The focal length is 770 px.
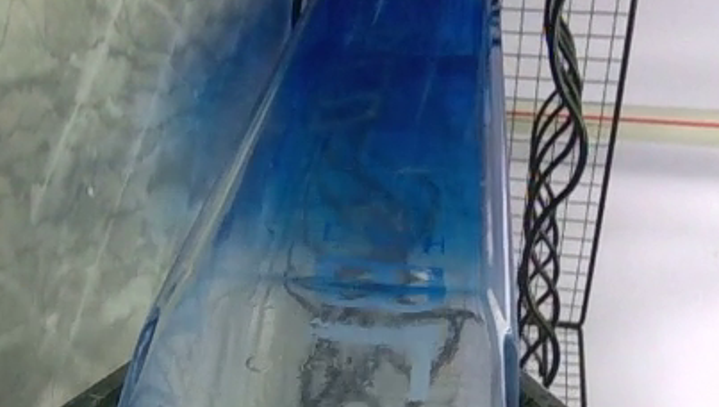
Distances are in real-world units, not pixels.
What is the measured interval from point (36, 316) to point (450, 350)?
0.325 ft

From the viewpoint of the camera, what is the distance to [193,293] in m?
0.12

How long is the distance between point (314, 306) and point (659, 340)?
684mm

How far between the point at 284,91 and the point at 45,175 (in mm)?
55

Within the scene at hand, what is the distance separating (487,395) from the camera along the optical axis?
0.372 ft

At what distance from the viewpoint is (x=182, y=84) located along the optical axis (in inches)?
9.17

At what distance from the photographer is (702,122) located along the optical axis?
1.730 ft

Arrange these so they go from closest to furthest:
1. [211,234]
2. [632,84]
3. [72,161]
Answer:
[211,234] < [72,161] < [632,84]

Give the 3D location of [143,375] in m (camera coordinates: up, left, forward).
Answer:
(-0.026, 0.033, 0.115)

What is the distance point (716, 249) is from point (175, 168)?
638mm

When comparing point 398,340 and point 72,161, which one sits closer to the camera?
point 398,340

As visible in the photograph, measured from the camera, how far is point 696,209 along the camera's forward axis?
73.7 cm

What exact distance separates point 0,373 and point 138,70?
87 millimetres

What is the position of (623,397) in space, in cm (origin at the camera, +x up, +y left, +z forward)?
(-18.8, -25.6, 72.7)

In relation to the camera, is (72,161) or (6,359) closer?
(6,359)

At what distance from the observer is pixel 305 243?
0.13 meters

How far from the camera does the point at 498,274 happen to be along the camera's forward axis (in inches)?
5.20

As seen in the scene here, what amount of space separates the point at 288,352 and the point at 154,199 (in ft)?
0.38

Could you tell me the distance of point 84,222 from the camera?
185 millimetres

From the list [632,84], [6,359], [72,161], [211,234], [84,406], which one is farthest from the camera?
[632,84]

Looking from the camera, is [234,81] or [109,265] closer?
[109,265]

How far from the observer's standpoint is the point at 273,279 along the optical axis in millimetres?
126

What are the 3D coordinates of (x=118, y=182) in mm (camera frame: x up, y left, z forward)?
(5, 62, 199)
